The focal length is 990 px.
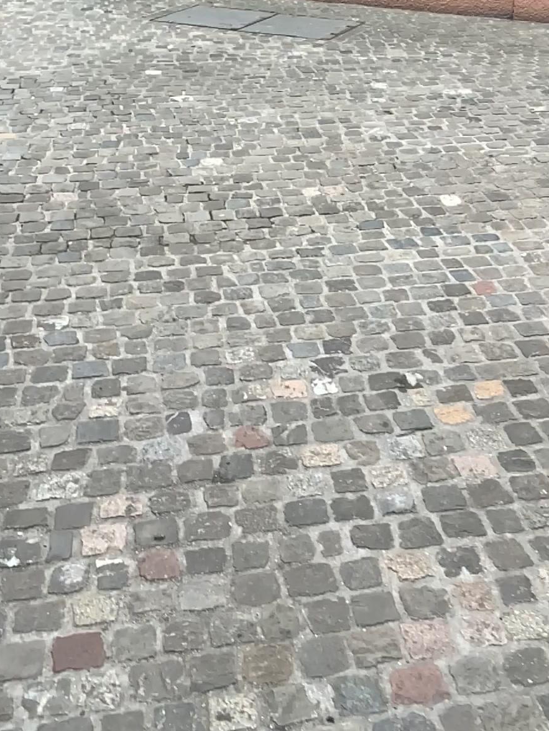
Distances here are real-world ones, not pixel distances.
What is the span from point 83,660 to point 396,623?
1.97ft

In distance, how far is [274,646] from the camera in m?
1.95

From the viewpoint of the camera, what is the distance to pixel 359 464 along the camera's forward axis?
7.99 ft

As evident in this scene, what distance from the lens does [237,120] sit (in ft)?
15.9

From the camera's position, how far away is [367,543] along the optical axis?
7.19 ft

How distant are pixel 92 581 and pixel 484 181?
264 centimetres

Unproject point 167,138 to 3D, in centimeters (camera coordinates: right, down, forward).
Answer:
(-50, -106, 461)

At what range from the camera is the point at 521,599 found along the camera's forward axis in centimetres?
203

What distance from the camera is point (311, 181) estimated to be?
4.14m

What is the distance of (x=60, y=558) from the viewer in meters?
2.19

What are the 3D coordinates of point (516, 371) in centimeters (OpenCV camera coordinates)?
(69, 2, 278)

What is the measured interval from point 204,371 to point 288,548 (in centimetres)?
78

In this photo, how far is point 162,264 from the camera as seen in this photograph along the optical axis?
3.46 meters

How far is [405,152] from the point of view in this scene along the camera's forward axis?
441cm

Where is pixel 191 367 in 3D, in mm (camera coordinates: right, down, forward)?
(-237, 3, 2851)

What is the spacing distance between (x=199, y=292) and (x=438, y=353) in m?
0.84
